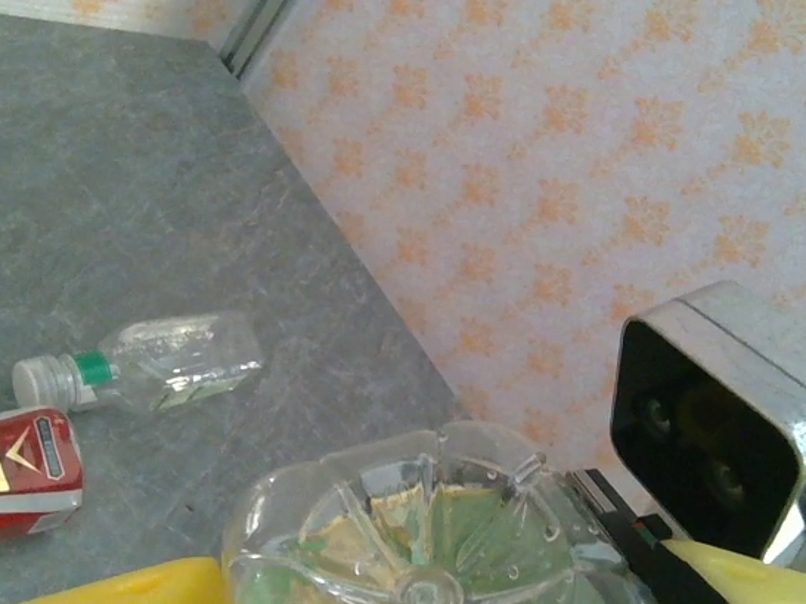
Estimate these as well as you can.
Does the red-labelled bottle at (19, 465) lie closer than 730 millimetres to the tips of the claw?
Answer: Yep
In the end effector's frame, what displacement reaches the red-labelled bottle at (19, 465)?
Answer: 224 millimetres to the left, 117 millimetres down, 182 millimetres forward
